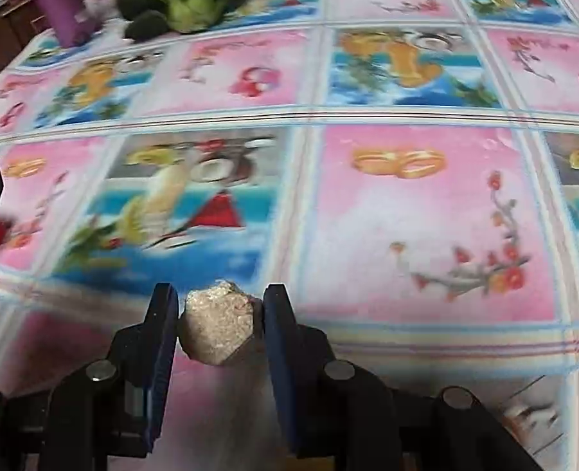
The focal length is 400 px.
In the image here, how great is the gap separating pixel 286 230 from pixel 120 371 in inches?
5.07

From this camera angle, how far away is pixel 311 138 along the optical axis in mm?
231

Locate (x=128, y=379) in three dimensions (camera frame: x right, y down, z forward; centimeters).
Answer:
(-3.1, 3.0, 7.2)

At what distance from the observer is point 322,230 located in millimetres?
190

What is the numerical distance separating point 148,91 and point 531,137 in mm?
290

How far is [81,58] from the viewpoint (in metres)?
0.39

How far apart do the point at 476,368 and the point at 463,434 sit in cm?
9.1

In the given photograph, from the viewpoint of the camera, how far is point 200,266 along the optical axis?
18.8 centimetres

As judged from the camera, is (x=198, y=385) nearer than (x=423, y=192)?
Yes

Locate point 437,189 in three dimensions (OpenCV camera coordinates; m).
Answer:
(0.078, -0.022, 0.195)

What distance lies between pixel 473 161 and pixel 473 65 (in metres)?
0.11

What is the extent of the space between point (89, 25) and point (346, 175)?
439 mm

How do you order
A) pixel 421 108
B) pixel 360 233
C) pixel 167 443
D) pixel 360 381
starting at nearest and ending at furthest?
pixel 360 381, pixel 167 443, pixel 360 233, pixel 421 108

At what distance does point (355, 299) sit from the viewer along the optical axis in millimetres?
167

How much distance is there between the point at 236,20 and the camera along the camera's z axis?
0.36 meters

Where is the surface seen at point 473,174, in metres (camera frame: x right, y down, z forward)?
(0.100, -0.030, 0.196)

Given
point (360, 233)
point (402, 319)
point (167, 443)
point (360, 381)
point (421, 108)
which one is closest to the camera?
point (360, 381)

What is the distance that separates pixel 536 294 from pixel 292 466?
123 millimetres

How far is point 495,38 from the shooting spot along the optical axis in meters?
0.28

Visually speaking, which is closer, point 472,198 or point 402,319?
point 402,319

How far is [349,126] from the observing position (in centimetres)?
23.2

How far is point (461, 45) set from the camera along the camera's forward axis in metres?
0.28

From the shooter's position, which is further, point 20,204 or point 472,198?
point 20,204
